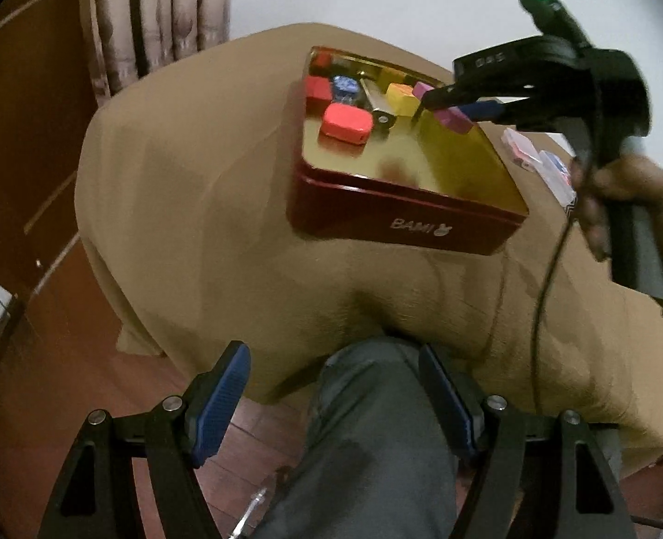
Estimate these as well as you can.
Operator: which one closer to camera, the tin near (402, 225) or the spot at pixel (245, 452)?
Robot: the tin near (402, 225)
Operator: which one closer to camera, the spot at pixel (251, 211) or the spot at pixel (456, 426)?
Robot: the spot at pixel (456, 426)
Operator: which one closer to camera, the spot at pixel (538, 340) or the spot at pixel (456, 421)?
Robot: the spot at pixel (456, 421)
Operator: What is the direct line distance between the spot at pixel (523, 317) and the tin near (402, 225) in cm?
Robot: 13.4 cm
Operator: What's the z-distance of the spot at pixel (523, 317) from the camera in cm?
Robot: 19.3 cm
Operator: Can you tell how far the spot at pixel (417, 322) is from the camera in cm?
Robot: 19.1 cm
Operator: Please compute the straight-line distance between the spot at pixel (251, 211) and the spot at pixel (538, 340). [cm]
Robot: 24.5 cm
